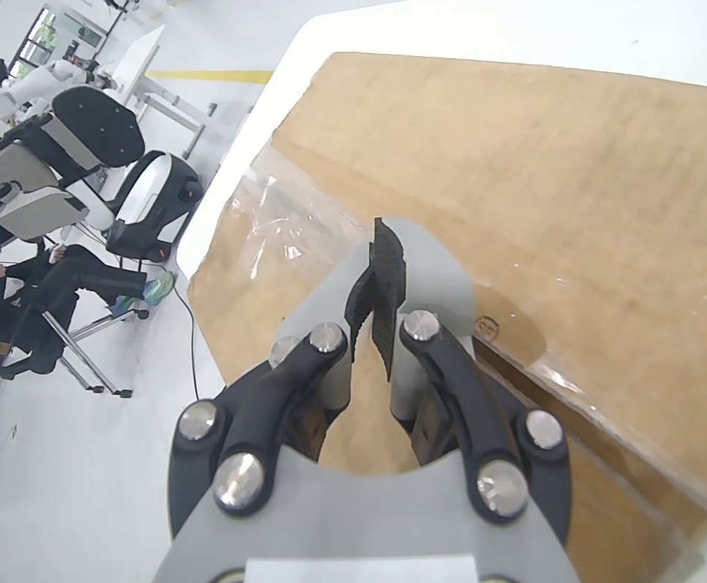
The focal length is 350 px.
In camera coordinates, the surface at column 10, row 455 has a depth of 323 centimeters.
